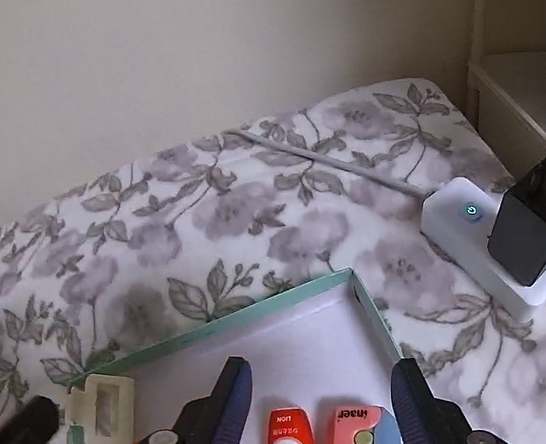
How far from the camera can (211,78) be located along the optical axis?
407 millimetres

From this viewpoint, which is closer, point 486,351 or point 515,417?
point 515,417

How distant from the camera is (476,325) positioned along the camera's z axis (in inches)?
9.02

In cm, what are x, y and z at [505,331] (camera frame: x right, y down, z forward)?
(15.7, 7.2, 22.0)

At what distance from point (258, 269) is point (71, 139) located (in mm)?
294

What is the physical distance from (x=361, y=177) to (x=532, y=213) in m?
0.179

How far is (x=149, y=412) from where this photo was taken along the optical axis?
0.801 feet

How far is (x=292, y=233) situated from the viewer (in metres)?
0.315

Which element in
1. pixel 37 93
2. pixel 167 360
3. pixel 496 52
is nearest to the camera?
pixel 167 360

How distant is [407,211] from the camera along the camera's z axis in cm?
30.2

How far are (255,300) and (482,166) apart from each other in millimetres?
236

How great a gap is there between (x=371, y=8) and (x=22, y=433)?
46.2cm

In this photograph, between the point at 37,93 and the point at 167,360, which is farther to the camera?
the point at 37,93

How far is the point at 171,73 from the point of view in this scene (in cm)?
39.4

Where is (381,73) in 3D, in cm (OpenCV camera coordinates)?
(12.7, -18.4, 43.5)

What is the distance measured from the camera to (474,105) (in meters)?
0.453

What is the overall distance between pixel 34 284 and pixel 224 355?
0.814 ft

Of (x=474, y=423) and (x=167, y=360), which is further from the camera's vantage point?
(x=167, y=360)

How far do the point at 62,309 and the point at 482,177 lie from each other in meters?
0.410

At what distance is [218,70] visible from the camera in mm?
403

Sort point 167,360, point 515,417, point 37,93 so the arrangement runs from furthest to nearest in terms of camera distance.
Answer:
point 37,93, point 167,360, point 515,417

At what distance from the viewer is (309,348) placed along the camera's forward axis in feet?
0.815

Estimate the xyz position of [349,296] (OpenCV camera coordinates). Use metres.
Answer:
(0.053, 0.052, 0.264)
